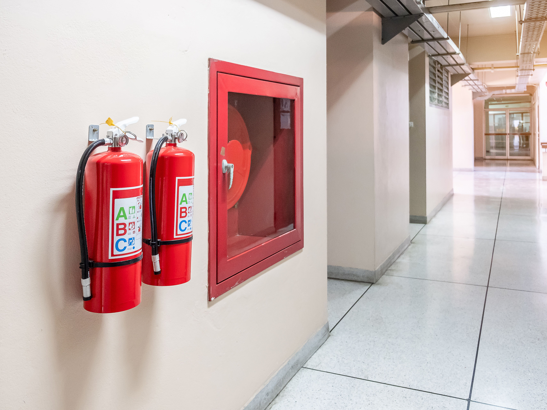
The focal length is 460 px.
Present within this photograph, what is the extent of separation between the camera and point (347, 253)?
4.23 m

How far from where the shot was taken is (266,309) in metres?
2.25

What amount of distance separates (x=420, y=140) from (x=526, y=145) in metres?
17.9

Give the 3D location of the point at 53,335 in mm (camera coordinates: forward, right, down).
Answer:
(1194, -569, 339)

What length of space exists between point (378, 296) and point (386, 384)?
1381 mm

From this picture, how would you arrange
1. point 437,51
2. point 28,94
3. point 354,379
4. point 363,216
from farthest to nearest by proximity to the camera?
point 437,51 → point 363,216 → point 354,379 → point 28,94

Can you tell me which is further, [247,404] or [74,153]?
[247,404]

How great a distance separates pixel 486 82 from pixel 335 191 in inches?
456

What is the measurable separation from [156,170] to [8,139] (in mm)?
427

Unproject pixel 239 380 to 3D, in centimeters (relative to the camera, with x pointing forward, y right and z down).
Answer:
(203, -15, 77)

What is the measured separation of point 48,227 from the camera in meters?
1.17

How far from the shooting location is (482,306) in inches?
139

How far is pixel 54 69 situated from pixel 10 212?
0.37 metres

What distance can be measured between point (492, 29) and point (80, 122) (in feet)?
28.9

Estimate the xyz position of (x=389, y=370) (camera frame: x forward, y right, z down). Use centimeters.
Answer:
(260, 65, 93)

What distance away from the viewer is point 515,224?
6541 mm

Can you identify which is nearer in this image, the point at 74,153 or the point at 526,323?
the point at 74,153

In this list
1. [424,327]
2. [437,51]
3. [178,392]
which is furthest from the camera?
[437,51]

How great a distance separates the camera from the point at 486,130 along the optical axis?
21165 mm

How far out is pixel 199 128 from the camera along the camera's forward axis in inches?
67.4

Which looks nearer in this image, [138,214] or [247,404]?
[138,214]

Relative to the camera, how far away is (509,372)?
2.53 metres

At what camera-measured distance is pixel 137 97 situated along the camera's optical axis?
4.69 feet
